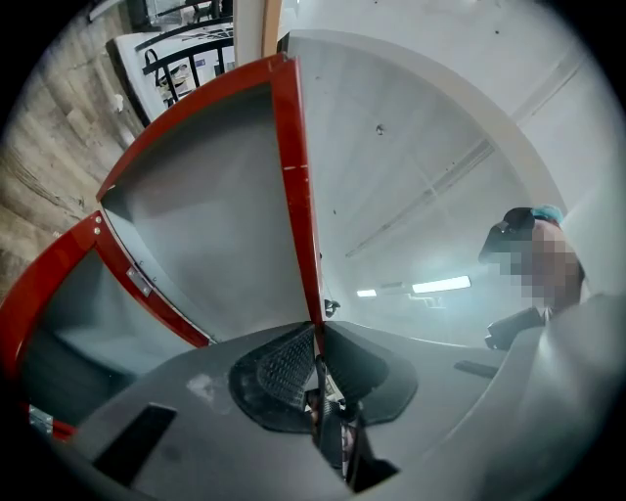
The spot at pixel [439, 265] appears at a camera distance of 2.43m.
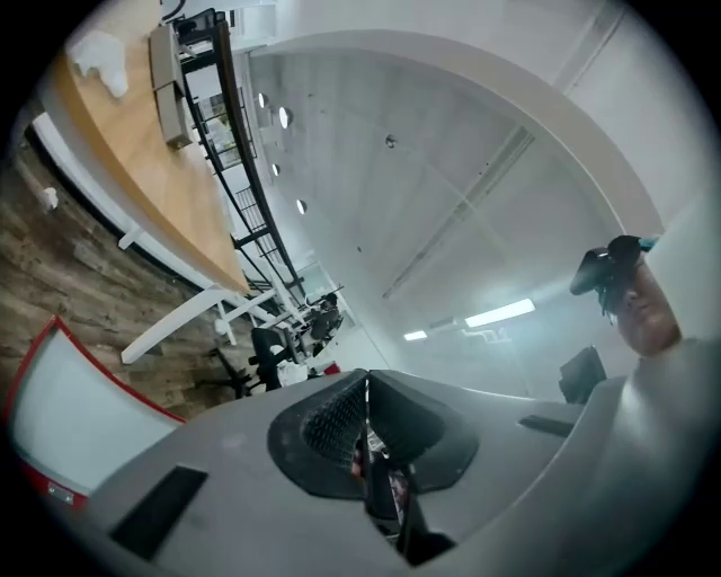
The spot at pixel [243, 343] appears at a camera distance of 1.81m.
